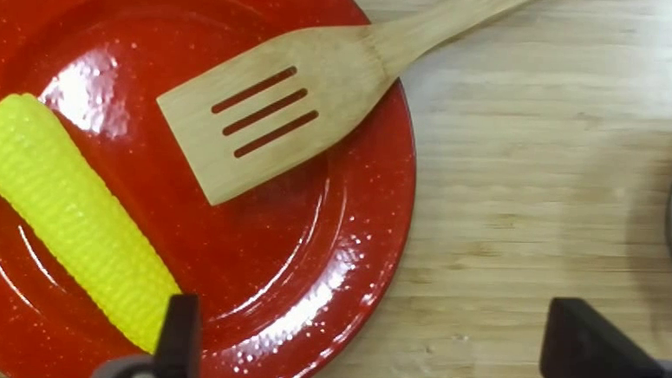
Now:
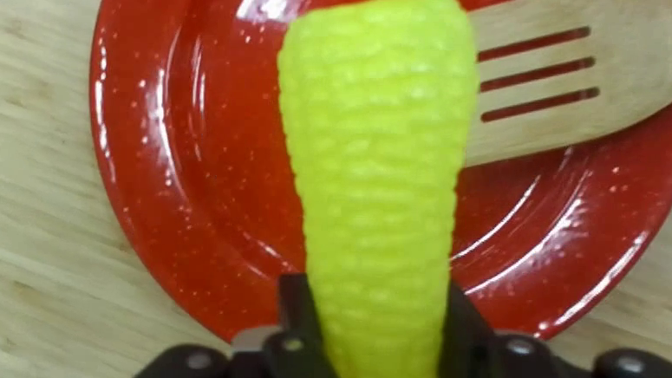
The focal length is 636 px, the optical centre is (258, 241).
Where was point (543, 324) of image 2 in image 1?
[360, 308]
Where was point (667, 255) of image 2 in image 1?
[432, 219]
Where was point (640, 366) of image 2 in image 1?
on the gripper
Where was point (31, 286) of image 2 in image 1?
out of view
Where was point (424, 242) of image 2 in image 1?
moved
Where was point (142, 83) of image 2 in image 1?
out of view
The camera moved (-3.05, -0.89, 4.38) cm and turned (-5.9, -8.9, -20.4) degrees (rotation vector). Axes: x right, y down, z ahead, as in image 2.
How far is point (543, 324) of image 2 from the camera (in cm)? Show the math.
Match in image 1: (360, 308)
Lens distortion: small
Corrected for the turn = (360, 308) rotated by (5.9, 8.9, 20.4) degrees = (442, 295)
Parallax in x = 442 − 543 = -101 px
Pixels from centre = 442 − 258 = 184 px
Depth = (focal length × move right − pixels from centre × move ahead) / parallax = (636 × (-3.05) − 184 × 4.38) / (-101) = (-1939.8 − 805.92) / (-101) = -2745.72 / (-101) = 27.2 cm
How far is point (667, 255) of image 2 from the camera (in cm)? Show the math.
Match in image 1: (432, 219)
Lens distortion: small
Corrected for the turn = (432, 219) rotated by (5.9, 8.9, 20.4) degrees = (551, 235)
Parallax in x = 551 − 667 = -116 px
Pixels from centre = 551 − 258 = 293 px
Depth = (focal length × move right − pixels from centre × move ahead) / parallax = (636 × (-3.05) − 293 × 4.38) / (-116) = (-1939.8 − 1283.34) / (-116) = -3223.14 / (-116) = 27.8 cm
